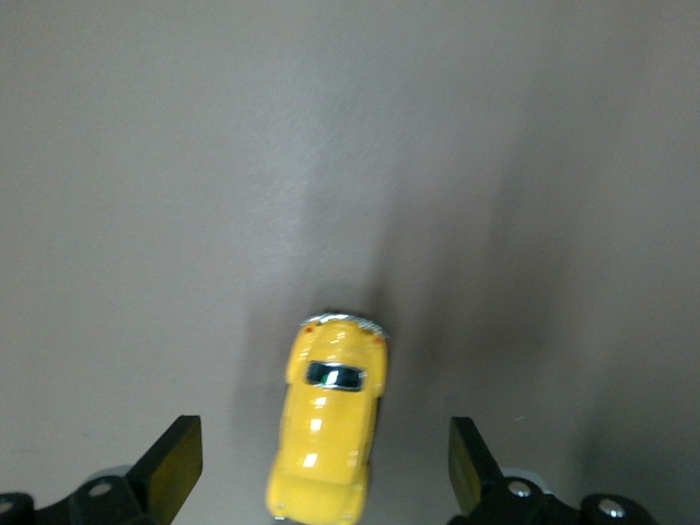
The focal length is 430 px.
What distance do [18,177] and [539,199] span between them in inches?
10.18

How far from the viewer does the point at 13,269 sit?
0.707ft

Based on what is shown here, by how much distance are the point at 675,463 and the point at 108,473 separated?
296 mm

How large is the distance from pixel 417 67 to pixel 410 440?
186 mm

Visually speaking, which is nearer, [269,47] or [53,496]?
[269,47]

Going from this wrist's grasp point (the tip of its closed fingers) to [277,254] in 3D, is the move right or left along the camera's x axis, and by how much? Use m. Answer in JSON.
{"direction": "left", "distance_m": 0.027}

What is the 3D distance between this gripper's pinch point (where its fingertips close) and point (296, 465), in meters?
0.041

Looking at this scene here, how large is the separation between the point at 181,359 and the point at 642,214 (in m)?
0.241

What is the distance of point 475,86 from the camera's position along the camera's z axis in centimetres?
20.0

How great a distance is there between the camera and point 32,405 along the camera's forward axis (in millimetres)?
223

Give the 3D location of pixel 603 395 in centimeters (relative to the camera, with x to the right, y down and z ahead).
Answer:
(12.6, 6.5, 21.3)

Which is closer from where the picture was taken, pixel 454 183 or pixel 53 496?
pixel 454 183

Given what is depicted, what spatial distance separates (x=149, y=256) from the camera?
0.698 feet

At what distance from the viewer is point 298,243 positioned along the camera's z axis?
0.210 meters

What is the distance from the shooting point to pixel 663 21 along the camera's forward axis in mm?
194

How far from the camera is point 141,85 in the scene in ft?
0.671

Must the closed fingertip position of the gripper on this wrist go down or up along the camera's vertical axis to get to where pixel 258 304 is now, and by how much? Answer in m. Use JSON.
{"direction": "up", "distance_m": 0.043}

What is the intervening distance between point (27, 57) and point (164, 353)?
0.522ft

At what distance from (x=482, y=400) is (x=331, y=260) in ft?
0.344

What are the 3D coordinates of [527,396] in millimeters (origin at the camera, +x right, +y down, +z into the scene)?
(89, 66, 214)

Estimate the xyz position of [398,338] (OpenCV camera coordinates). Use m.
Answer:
(0.023, 0.036, 0.214)

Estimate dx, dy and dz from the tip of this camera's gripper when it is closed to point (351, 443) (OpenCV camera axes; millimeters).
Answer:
(10, 17, 25)

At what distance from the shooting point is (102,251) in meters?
0.213

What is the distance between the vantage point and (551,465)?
0.217m
